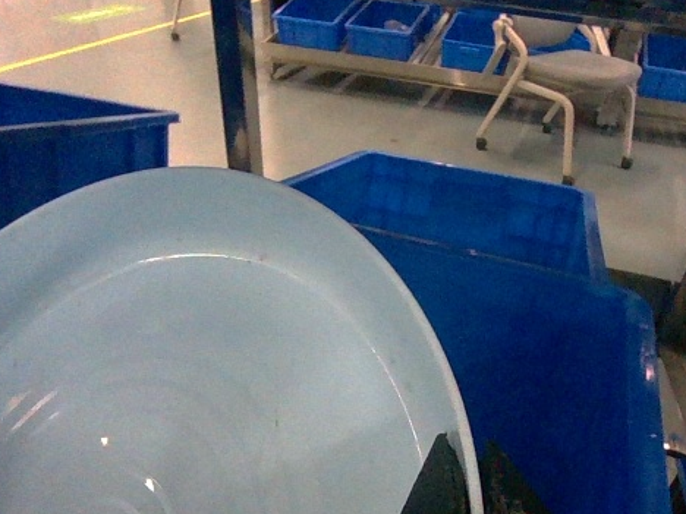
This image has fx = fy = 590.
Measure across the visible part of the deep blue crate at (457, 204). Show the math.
Actual span ≈ 32.4 cm
Edge pixels: (308, 171), (598, 236)
Apparent span = √((598 - 308)² + (236 - 171)²) = 297 px
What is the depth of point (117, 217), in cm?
14.1
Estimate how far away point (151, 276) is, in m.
0.143
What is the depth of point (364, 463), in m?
0.110
